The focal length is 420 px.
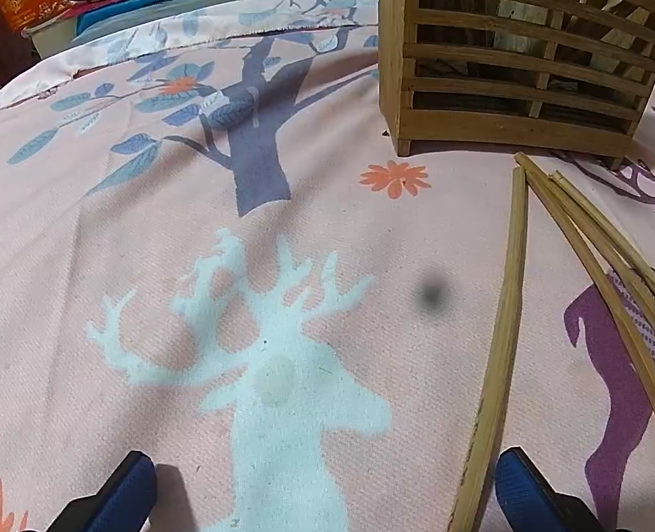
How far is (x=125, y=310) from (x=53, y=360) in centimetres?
3.4

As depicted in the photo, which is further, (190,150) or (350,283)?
(190,150)

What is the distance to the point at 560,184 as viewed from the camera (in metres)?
0.18

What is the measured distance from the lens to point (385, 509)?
9.7 cm

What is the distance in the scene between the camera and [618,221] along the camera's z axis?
0.562ft

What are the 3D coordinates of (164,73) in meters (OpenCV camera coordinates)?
(-0.122, -0.152, 0.284)

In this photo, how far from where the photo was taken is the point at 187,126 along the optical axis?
21.3 cm

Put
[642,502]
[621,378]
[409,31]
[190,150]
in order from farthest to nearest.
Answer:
[190,150], [409,31], [621,378], [642,502]

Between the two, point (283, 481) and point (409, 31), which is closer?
point (283, 481)

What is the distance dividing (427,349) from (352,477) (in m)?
0.05

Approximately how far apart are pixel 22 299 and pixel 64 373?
0.05m

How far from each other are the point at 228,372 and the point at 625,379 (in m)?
0.14

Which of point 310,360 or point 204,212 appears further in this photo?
point 204,212

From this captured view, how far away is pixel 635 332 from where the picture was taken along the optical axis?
0.13 meters

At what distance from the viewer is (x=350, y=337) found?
13.2cm

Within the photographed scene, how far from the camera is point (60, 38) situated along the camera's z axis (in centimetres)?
130.6

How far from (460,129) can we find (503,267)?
3.13 inches

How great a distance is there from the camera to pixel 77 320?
0.456 ft

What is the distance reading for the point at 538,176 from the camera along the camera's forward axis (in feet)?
0.61

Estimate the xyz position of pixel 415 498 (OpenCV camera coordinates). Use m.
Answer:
(0.024, 0.062, 0.099)

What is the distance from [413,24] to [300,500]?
179 millimetres

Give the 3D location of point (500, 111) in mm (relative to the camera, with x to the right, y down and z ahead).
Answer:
(84, -80, 188)

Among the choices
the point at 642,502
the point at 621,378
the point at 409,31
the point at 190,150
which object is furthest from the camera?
the point at 190,150
